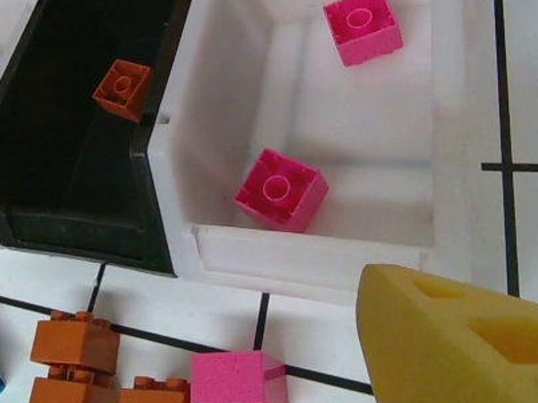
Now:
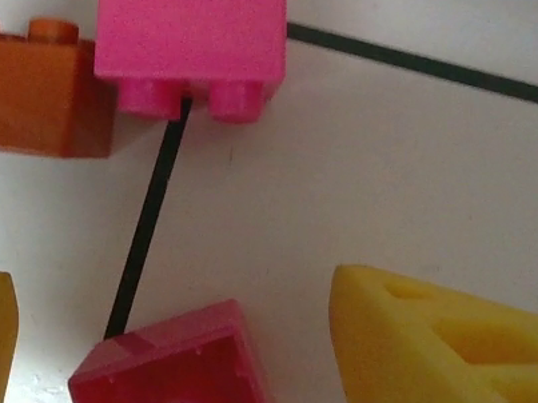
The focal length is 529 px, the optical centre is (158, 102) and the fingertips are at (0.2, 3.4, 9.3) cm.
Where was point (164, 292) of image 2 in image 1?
out of view
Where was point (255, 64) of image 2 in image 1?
[253, 397]
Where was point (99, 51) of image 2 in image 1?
[192, 394]
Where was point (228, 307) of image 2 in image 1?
out of view
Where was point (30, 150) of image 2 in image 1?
out of view
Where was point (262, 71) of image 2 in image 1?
[257, 400]
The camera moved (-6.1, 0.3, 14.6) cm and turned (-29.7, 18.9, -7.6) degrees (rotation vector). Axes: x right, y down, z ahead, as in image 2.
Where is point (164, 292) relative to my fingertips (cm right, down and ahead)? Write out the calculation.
In image 1: out of view, so can't triangulate
Depth by eye ≈ 11.3 cm
Right of the camera = (x - centre x) × depth / focal length = (164 - 158) × 11.3 / 529 = 0.1 cm
Down from the camera = (y - centre y) × depth / focal length = (292 - 102) × 11.3 / 529 = 4.1 cm
From the fingertips = (right, down, depth) - fingertips = (0.1, 4.1, 11.3) - (0.2, 3.4, 9.3) = (-0.1, 0.7, 2.0) cm
If I closed now, would that point be between the fingertips? no
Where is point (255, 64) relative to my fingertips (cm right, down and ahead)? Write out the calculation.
In image 1: (253, 397)
Lens distortion: small
With the camera's turn undone = (253, 397) rotated by (29.7, -18.9, 7.6) degrees = (55, 94)
Disparity in x = 55 - 255 = -200 px
Pixels from centre = 55 - 158 = -103 px
Depth = (focal length × move right - pixels from centre × move ahead) / disparity = (529 × (-6.1) - (-103) × 14.6) / (-200) = (-3226.9 - (-1503.8)) / (-200) = -1723.1 / (-200) = 8.6 cm
Right of the camera = (x - centre x) × depth / focal length = (255 - 158) × 8.6 / 529 = 1.6 cm
Down from the camera = (y - centre y) × depth / focal length = (64 - 102) × 8.6 / 529 = -0.6 cm
From the fingertips = (right, down, depth) - fingertips = (1.6, -0.6, 8.6) - (0.2, 3.4, 9.3) = (1.4, -4.0, -0.7) cm
If I closed now, would that point be between the fingertips? no
